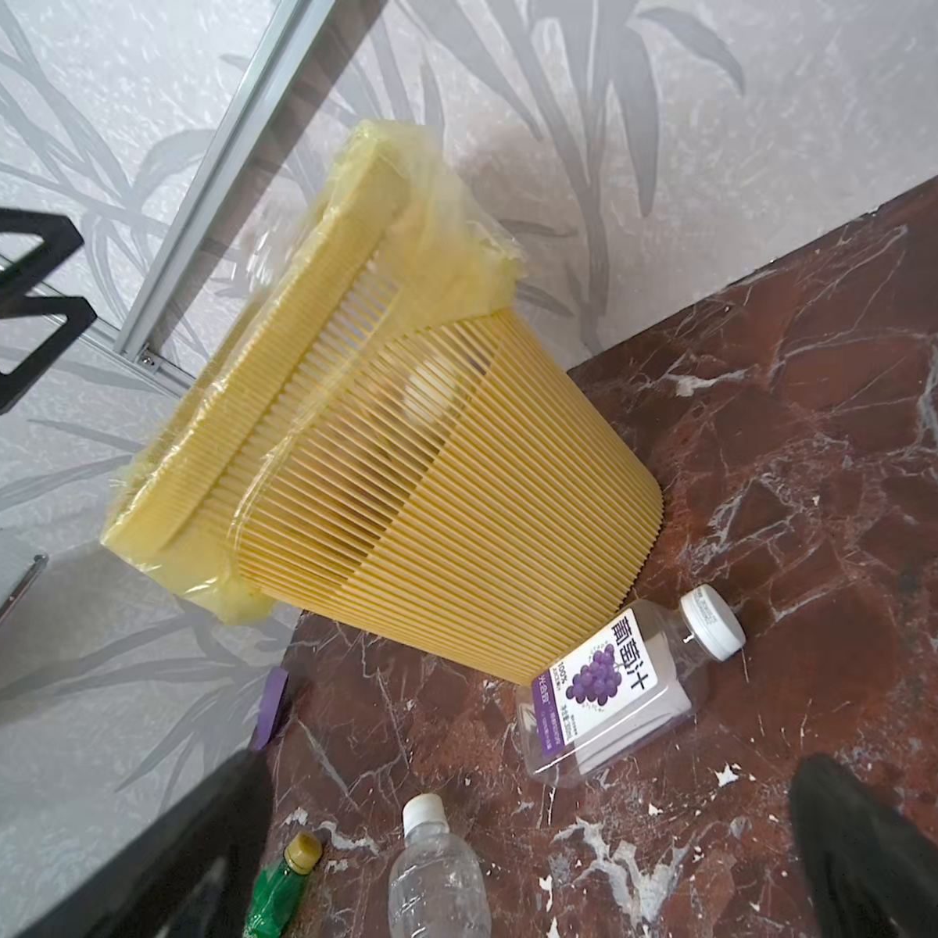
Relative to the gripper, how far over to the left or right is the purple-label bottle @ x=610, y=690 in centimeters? 5.8 centimeters to the right, roughly.
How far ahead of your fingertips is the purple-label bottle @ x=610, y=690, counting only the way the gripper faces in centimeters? 17.4 centimeters or so.
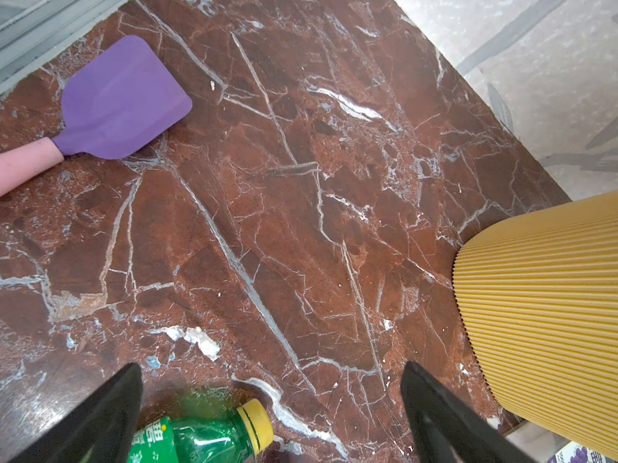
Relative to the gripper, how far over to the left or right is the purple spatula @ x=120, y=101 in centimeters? 11.3 centimeters to the left, roughly.
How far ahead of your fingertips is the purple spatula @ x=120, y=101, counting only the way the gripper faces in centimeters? 16.0 centimeters or so.
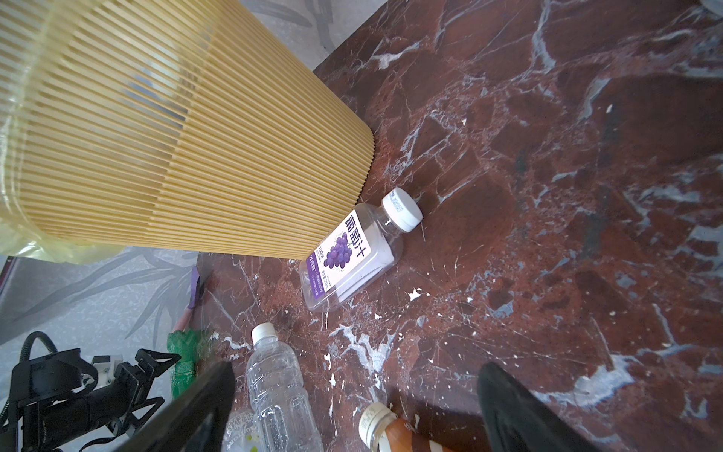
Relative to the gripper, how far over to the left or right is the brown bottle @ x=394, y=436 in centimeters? 3.5 centimeters to the right, roughly.
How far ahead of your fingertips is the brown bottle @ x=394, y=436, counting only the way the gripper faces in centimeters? 4.7 centimeters or so.
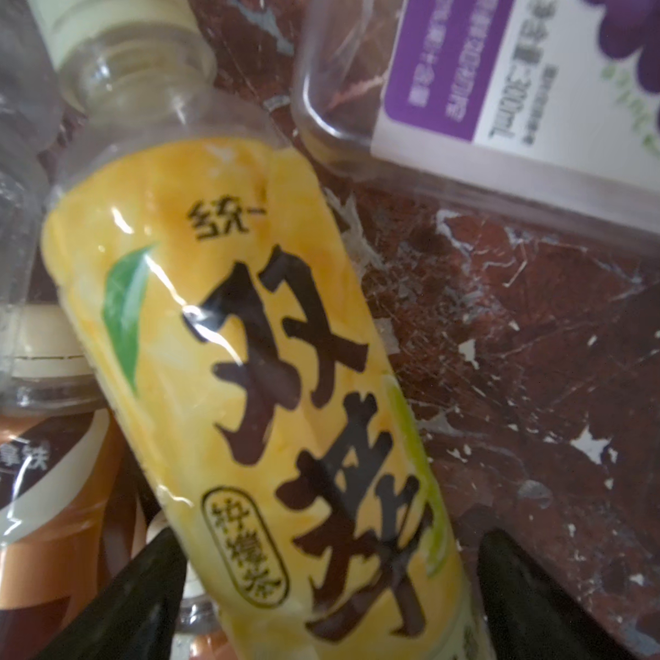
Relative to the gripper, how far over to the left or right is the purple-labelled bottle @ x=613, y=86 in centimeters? 5.1 centimeters to the right, roughly.
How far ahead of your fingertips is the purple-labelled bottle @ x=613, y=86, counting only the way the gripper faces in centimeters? 1.4 centimeters or so.
